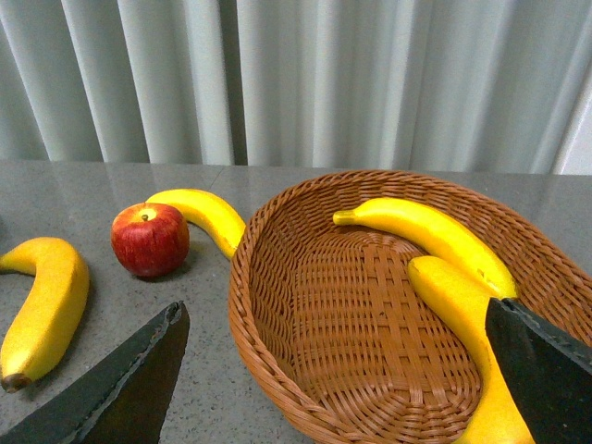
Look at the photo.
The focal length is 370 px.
Question: To tow the yellow banana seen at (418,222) closer to the centre of the photo, which side of it should the rope be tied to, left or right?
Answer: Left

Question: Answer false or true: the yellow banana is to the right of the apple.
Answer: True

